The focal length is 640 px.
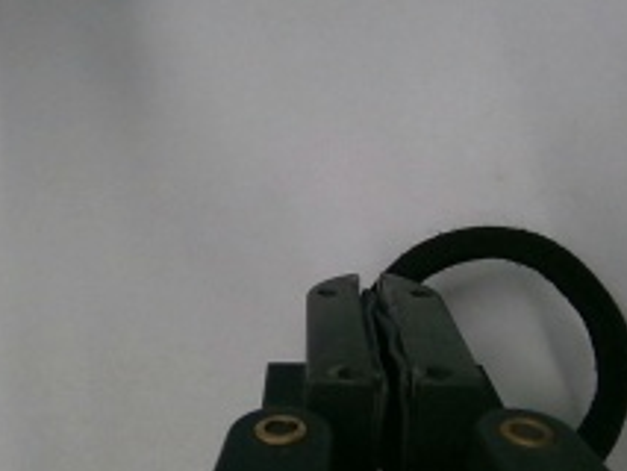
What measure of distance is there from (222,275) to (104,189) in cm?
3.9

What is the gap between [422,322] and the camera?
0.279ft

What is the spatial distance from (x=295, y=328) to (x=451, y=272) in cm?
3.3

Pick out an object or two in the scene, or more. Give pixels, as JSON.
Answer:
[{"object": "black hair tie", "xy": [587, 310]}]

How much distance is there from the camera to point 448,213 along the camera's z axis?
129mm

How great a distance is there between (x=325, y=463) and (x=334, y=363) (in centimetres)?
1.8

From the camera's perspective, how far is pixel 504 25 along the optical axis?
0.469 feet

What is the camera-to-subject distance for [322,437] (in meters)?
0.06

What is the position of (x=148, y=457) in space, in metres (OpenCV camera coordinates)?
(-0.033, 0.045, 0.124)

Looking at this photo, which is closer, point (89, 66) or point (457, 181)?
point (457, 181)

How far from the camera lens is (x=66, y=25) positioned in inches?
6.87

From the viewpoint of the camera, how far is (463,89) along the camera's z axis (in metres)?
0.14

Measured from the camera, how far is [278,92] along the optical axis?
0.493 ft

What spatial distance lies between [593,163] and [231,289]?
0.251 feet

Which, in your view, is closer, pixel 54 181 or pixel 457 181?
pixel 457 181

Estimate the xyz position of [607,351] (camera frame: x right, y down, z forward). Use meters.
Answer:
(0.050, 0.020, 0.109)

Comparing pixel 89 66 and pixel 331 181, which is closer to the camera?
pixel 331 181

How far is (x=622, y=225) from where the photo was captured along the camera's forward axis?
121 mm
